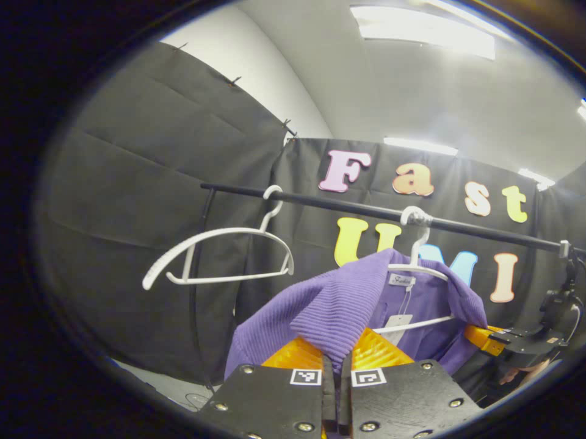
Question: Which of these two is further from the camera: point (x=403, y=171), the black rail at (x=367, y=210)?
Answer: Point (x=403, y=171)

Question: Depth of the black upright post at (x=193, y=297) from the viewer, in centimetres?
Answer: 44.5 centimeters

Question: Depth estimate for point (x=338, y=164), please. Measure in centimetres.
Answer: 113.2 centimeters

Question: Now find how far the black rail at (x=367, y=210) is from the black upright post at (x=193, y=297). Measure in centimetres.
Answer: 49.8 centimeters

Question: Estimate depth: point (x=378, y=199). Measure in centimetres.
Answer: 98.4 centimeters

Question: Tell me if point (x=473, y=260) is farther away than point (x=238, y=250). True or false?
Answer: False

